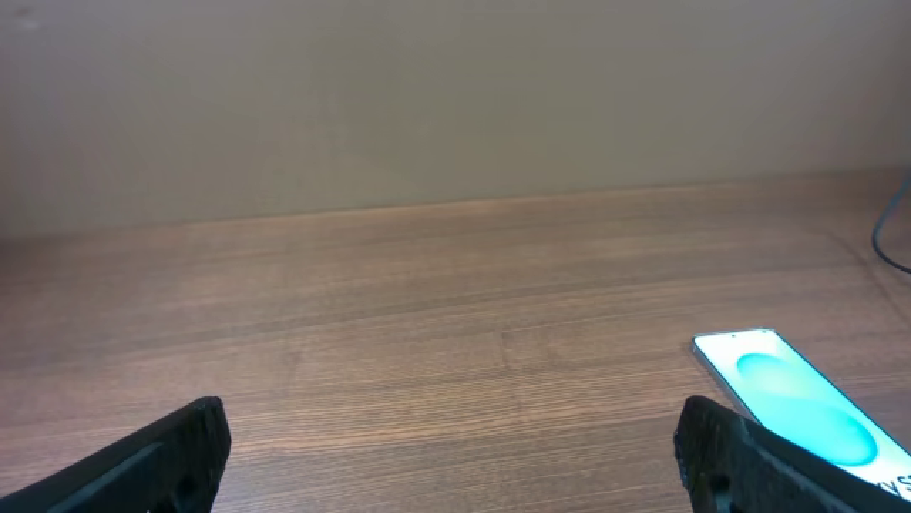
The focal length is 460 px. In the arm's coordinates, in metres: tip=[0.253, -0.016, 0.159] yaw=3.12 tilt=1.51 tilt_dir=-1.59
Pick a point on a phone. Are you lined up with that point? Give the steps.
Phone: pixel (783, 391)
Going straight down, the gripper lands: below the picture
Gap right in the picture ≈ 0.219 m
Gap up in the picture ≈ 0.159 m
Picture right, in the arm's axes = (cos(yaw), sin(yaw)) = (cos(3.12), sin(3.12)) = (-1.000, 0.022)
Picture up, in the arm's axes = (-sin(yaw), cos(yaw)) = (-0.022, -1.000)
Move = gap right × picture right + gap up × picture up = 0.219 × (-1.000, 0.022) + 0.159 × (-0.022, -1.000) = (-0.222, -0.154) m
Goal = tip + move = (0.253, -0.016) + (-0.222, -0.154) = (0.031, -0.170) m
Length of the move = √((-0.222)² + (-0.154)²) = 0.270 m
Lined up (within 0.02 m)? 0.270 ≥ 0.02, so no
